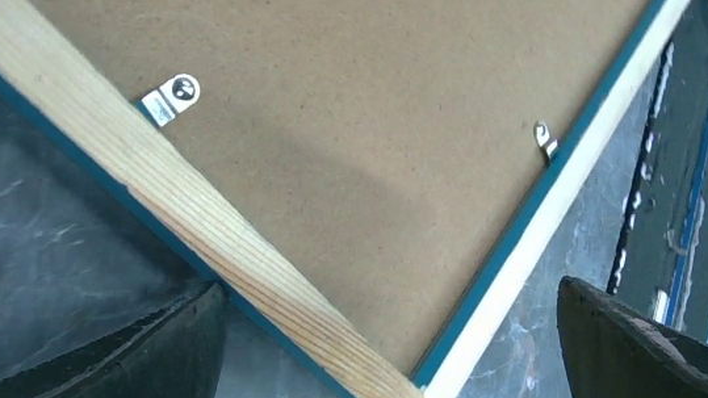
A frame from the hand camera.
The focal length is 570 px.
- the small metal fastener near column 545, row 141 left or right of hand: right
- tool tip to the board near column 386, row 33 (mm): 87
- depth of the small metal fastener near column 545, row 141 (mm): 235
